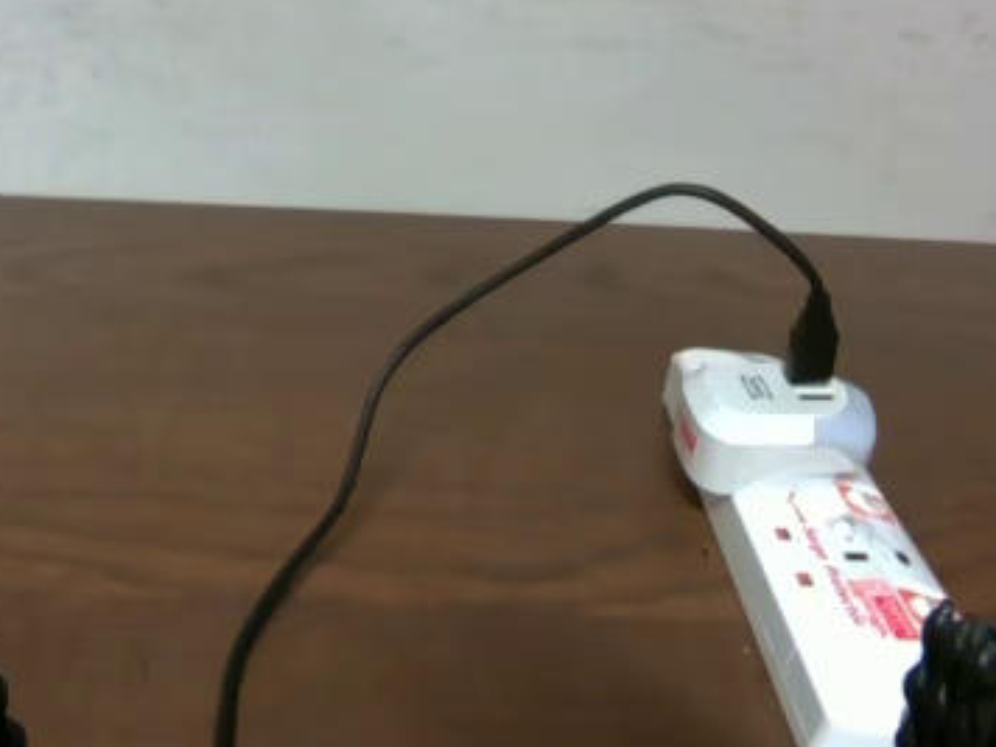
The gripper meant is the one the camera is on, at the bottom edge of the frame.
- Which side of the fingers is the charger @ (837,588) on, and how far over? [centimetres]
= right: 13
- Along the approach vector, what's the offset from the TCP to the charger @ (837,588)? [centimetres] Just the number.
= 17
